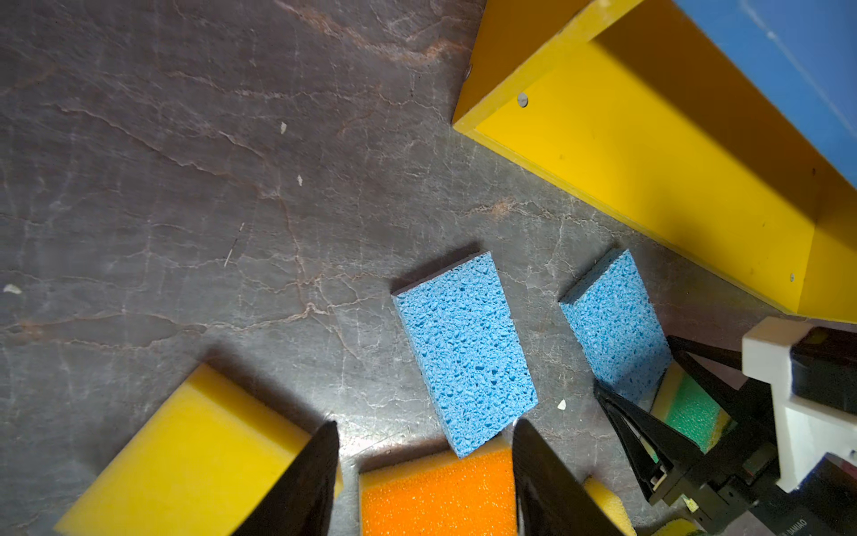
Moving straight along its axis, the tool tip reaches the level of the orange-topped sponge at (438, 492) after 0.06 metres.
In the photo, the orange-topped sponge at (438, 492) is found to the right of the gripper.
In the wrist view, the vertical jog that puts the tool tip in line with the orange-topped sponge at (438, 492) is 0.13 metres down.
